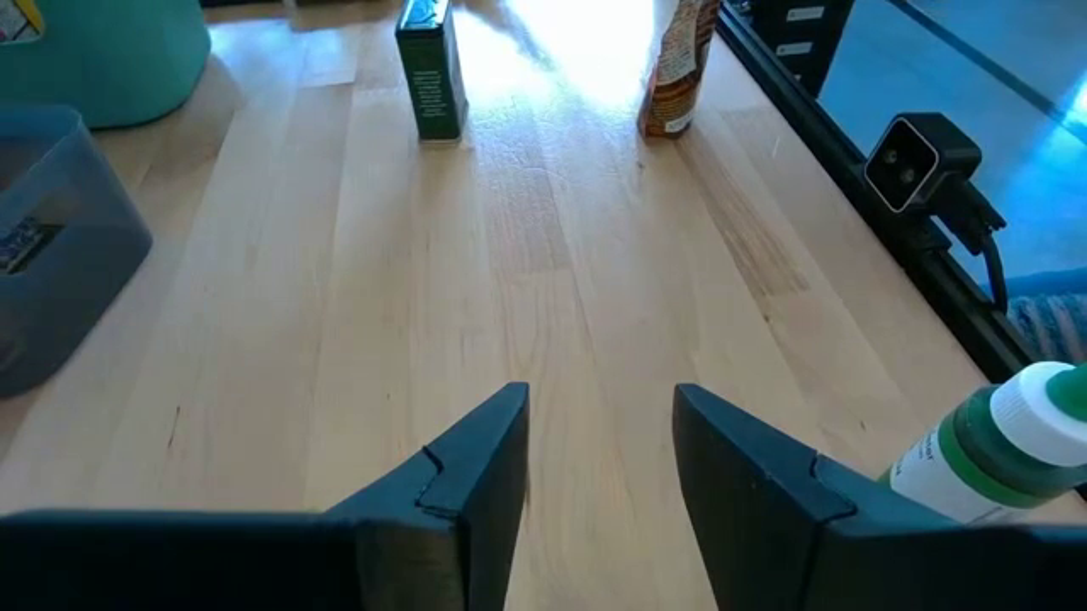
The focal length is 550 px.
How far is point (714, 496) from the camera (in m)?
0.084
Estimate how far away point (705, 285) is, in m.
0.311
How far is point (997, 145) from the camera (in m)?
1.715
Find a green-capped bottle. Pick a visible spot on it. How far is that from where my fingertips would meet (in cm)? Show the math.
Where the fingertips would meet: pixel (599, 407), depth: about 11.0 cm
Green-capped bottle: pixel (997, 460), depth: about 16.5 cm
Forward = object depth - fingertip depth = 16.5 - 11.0 = 5.5 cm
Right of the fingertips: about 12.6 cm
Down from the fingertips: about 2.6 cm
Straight-line distance = sqrt(forward^2 + right^2 + down^2) = sqrt(5.5^2 + 12.6^2 + 2.6^2) = 14.0 cm
